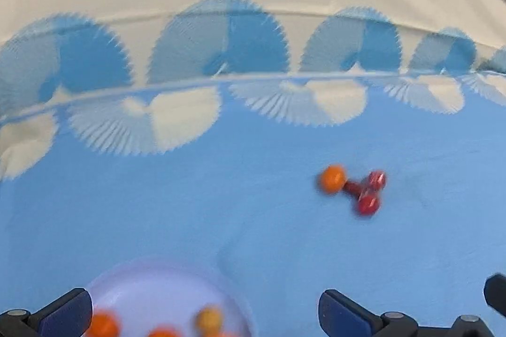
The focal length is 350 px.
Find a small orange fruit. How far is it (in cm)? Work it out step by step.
Pixel: (333, 178)
Edge pixels: (322, 192), (343, 167)
Size in the image = sqrt((343 - 322)^2 + (192 - 167)^2) = 33 px
Actual size: about 4.6 cm
Depth = focal length * actual size / size in the image = 350 * 4.6 / 33 = 48.8 cm
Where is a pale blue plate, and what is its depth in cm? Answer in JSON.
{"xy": [165, 284], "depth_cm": 37.8}
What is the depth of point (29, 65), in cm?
52.1
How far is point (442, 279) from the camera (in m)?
0.365
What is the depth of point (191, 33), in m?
0.575
